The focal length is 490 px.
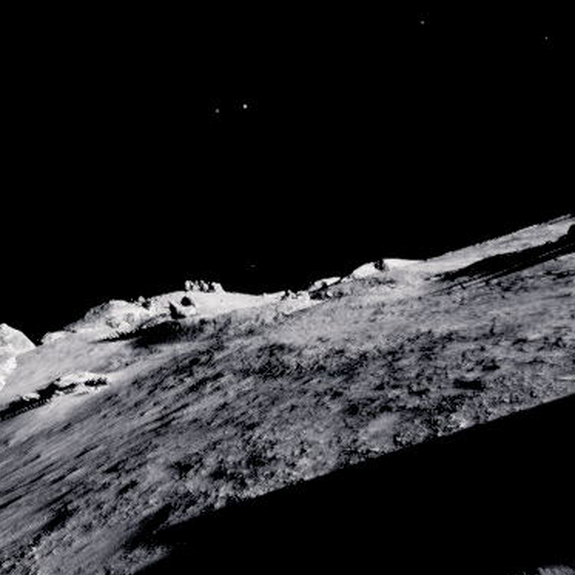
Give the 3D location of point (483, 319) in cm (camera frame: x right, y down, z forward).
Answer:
(649, 126, 1724)

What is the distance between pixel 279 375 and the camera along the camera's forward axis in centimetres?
1835

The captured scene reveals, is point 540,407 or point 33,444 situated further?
point 33,444

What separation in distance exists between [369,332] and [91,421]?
14.3 m

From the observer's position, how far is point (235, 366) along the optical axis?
83.3 ft

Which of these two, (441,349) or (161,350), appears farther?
(161,350)

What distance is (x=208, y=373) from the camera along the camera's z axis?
25.6m

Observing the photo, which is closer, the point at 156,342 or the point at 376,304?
the point at 376,304

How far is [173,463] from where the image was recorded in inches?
339

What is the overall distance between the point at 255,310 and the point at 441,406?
192ft

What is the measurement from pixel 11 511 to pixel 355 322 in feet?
78.1

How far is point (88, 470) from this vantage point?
10.7m

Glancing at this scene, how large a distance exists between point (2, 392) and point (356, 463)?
2367 inches

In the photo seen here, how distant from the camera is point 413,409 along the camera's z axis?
24.1 ft

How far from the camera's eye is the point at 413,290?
1668 inches

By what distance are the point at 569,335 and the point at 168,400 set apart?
16160 millimetres

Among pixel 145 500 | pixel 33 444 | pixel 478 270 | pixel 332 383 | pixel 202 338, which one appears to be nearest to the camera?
pixel 145 500

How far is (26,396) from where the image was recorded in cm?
3087

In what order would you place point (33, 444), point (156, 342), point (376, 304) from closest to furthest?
point (33, 444) → point (376, 304) → point (156, 342)

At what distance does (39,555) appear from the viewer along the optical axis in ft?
18.5

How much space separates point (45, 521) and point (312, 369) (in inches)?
444

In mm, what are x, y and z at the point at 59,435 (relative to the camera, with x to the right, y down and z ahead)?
(-10895, 7084, 21810)

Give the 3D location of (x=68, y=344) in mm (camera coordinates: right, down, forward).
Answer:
(-35085, 9386, 75599)
